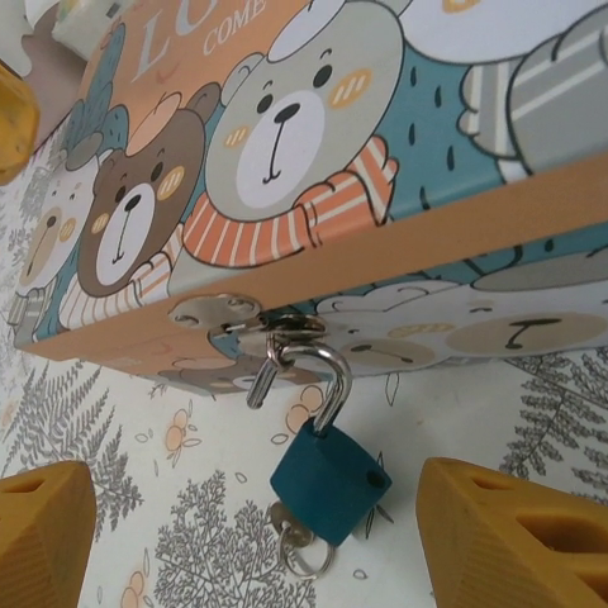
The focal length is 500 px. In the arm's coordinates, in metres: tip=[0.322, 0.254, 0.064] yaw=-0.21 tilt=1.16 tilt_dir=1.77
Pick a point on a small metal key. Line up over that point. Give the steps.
Small metal key: pixel (294, 538)
Where the gripper would land: (355, 504)
Gap right in the image ~ -0.032 m
Gap up in the image ~ -0.004 m
Image right, in the arm's axes = (cos(yaw), sin(yaw)) = (cos(-0.21), sin(-0.21)) = (0.978, -0.208)
Image up, in the arm's axes = (-sin(yaw), cos(yaw)) = (0.208, 0.978)
Move = gap right * image right + gap up * image up = -0.032 * (0.978, -0.208) + (-0.004) * (0.208, 0.978) = (-0.032, 0.003) m
New position = tip + move = (0.322, 0.254) + (-0.032, 0.003) = (0.290, 0.257) m
Length of the move = sqrt((-0.032)**2 + 0.003**2) = 0.032 m
Lined up already (within 0.02 m)? 0.032 >= 0.02, so no
